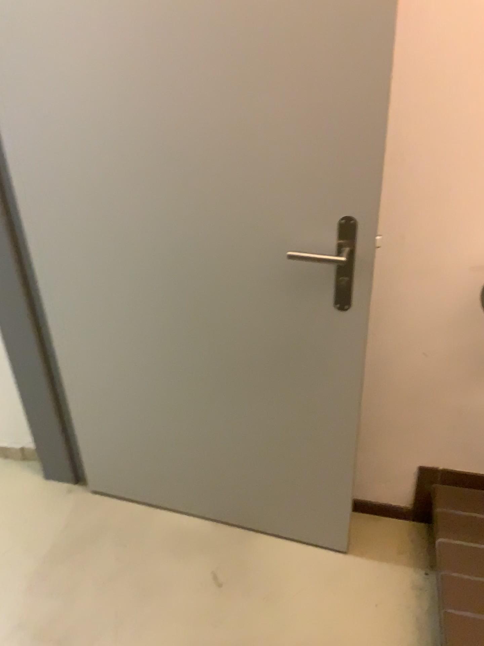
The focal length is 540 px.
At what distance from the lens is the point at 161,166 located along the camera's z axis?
1238 mm

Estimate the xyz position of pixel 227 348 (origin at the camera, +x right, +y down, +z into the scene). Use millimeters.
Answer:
(-37, 86, 1444)

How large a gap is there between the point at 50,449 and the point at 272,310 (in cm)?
106

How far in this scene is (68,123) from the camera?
4.16 feet

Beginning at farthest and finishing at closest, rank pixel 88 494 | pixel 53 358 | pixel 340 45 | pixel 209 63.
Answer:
pixel 88 494 > pixel 53 358 > pixel 209 63 > pixel 340 45

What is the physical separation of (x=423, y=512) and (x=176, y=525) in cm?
81

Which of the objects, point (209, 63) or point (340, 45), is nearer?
point (340, 45)

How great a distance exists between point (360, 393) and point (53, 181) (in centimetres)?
96

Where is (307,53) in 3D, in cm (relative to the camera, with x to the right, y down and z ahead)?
(13, -50, 104)

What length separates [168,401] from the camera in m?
1.61

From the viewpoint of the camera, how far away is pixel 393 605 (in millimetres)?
1530

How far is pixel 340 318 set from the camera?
130cm

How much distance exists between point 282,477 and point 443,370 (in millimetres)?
563

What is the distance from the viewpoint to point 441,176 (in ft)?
4.08

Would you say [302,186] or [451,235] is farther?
[451,235]

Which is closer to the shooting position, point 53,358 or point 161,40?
point 161,40

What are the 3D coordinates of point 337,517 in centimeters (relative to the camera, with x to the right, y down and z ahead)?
(30, 62, 167)

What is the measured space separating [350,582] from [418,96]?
1.34 meters

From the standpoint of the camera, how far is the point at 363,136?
1.08m

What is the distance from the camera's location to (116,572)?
1655mm

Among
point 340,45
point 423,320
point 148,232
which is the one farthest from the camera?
point 423,320

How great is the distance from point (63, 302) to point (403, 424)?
107cm

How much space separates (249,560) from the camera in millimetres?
1678
